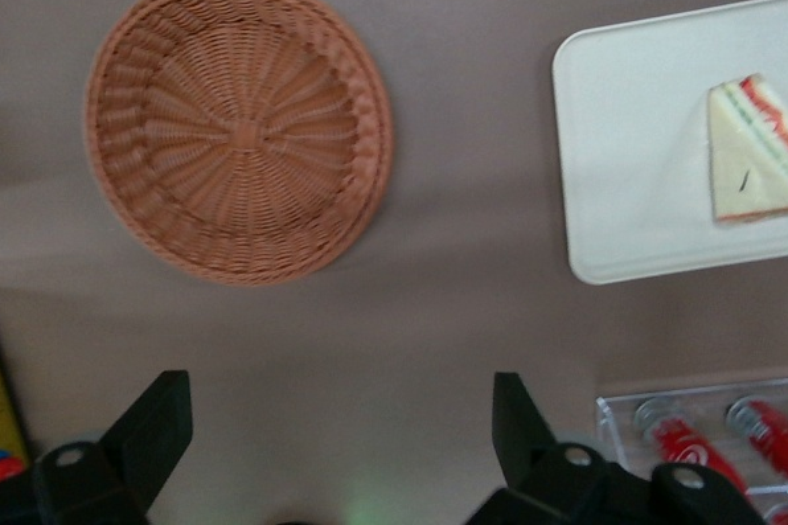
jaw tip to the reddish-brown wicker basket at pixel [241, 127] distance (centimetres) ... 41
